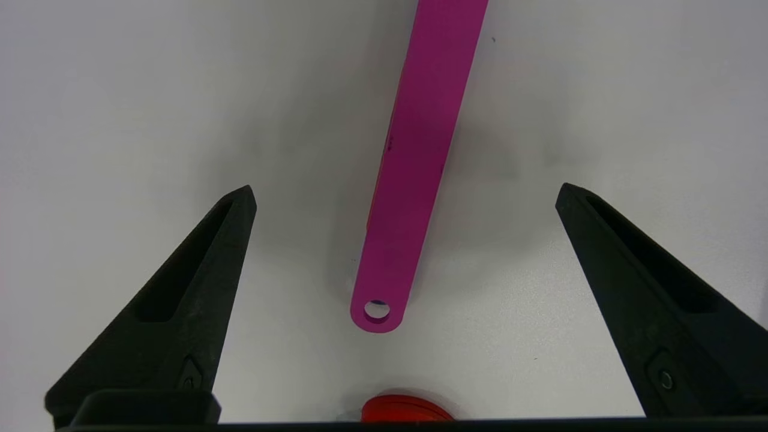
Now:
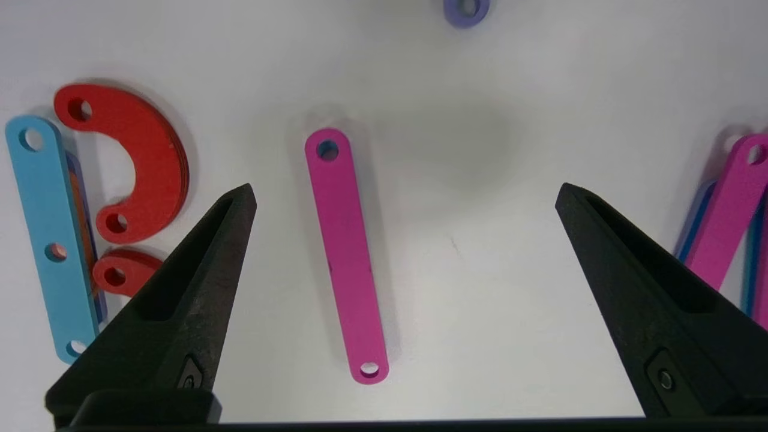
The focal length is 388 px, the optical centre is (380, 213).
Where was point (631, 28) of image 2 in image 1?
out of view
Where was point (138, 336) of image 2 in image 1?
on the gripper
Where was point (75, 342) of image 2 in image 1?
out of view
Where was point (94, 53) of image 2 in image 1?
[391, 364]
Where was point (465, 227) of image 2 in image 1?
out of view
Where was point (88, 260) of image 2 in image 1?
out of view
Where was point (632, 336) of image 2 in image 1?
on the gripper
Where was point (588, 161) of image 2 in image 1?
out of view
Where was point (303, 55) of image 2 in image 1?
[610, 368]
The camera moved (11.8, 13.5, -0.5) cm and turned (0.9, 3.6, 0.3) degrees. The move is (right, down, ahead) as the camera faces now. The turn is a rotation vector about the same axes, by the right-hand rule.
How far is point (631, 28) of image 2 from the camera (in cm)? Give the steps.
Match in image 1: out of view, so can't triangulate
Estimated depth ≈ 16.9 cm
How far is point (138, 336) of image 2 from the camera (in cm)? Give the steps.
Match in image 1: it moves with the camera, so can't triangulate
Estimated depth ≈ 7.0 cm
